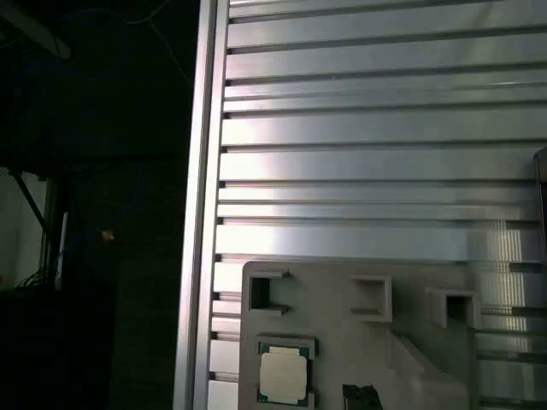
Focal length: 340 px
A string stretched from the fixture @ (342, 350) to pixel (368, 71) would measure 28.1 cm.
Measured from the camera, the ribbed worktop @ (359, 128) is 34.3 cm away.
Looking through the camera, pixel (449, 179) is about 33.0 cm away.
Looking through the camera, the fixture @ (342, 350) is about 32.3 cm away.
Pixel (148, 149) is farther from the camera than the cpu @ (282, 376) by 87.1 cm.
